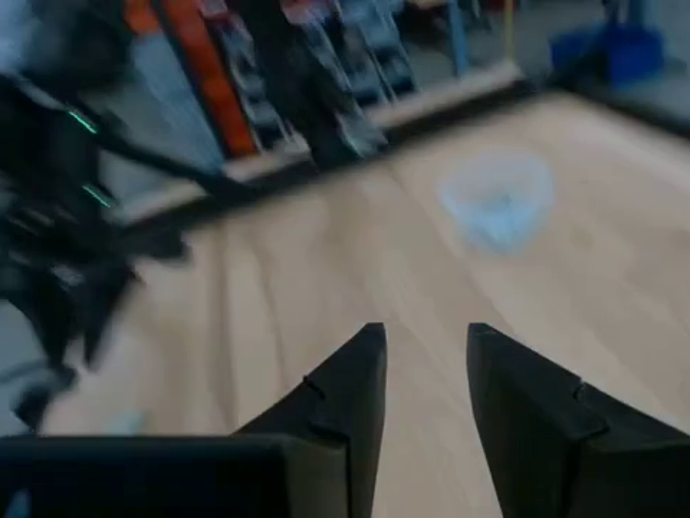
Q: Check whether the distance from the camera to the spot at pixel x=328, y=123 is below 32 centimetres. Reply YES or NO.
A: NO.
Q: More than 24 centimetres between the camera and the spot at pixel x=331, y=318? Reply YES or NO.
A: YES.
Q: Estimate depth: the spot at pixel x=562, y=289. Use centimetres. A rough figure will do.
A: About 38 centimetres.
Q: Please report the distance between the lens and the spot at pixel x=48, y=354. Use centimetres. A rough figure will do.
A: Its depth is about 38 centimetres.
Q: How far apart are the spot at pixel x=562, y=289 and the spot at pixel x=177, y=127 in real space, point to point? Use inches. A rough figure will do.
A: Straight line: 100 inches.
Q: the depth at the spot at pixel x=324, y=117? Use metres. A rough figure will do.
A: The camera is 0.65 metres from the spot at pixel x=324, y=117.
